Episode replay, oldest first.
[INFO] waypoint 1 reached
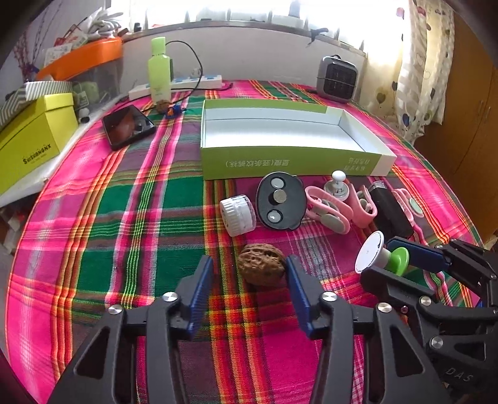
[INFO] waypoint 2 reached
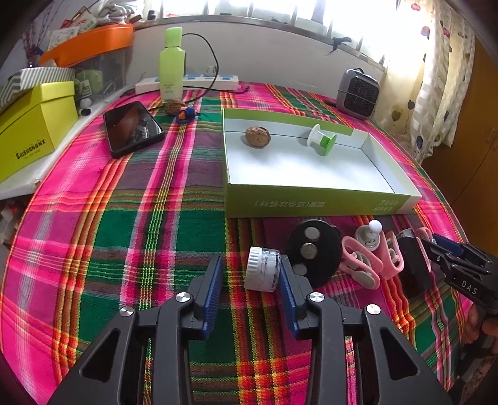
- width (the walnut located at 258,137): 0.030 metres
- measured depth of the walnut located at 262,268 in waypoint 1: 0.105 metres
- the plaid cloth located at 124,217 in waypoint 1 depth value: 0.145 metres
